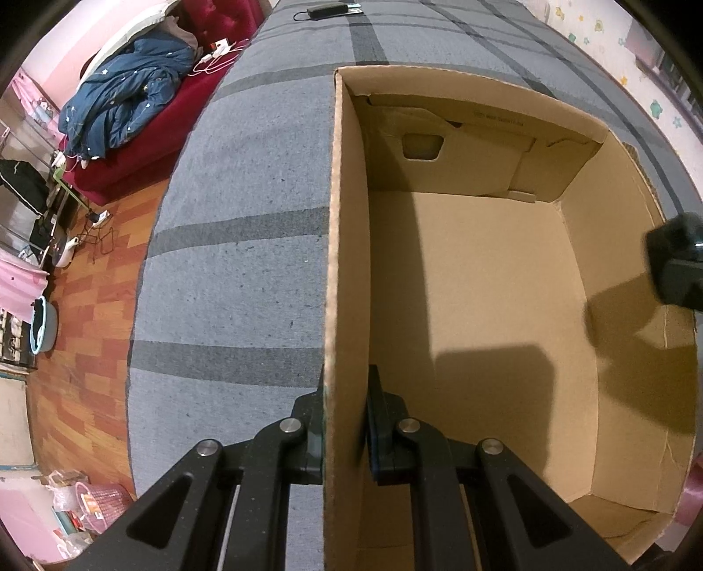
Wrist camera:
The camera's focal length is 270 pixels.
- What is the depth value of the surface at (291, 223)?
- 21.1 centimetres
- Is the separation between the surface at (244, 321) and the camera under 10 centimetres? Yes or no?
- no
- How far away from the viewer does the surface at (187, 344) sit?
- 19.2 centimetres
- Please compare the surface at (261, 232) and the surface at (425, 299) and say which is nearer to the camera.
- the surface at (425, 299)
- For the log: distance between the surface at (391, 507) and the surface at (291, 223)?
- 22.5 centimetres
